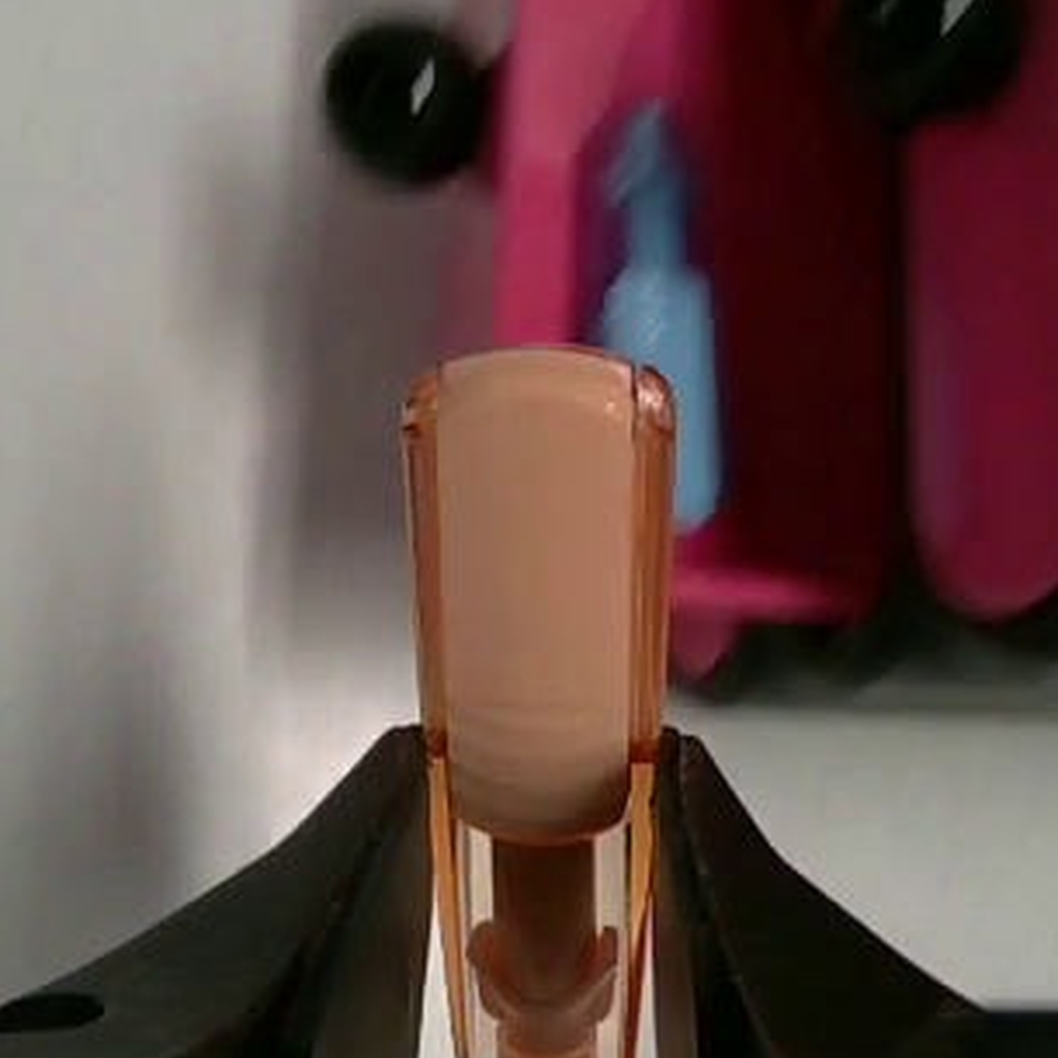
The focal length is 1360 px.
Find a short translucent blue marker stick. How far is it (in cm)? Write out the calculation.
Location: (653, 320)
Edge pixels: (600, 323), (711, 316)
Apparent span = √((711 - 600)² + (323 - 316)²) = 111 px
Real span ≈ 2.1 cm
Distance = focal length · real span / apparent span = 1360 · 2.1 / 111 = 25.7 cm
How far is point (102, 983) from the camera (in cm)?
8.1
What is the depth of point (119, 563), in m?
0.30
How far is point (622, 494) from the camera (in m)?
0.13
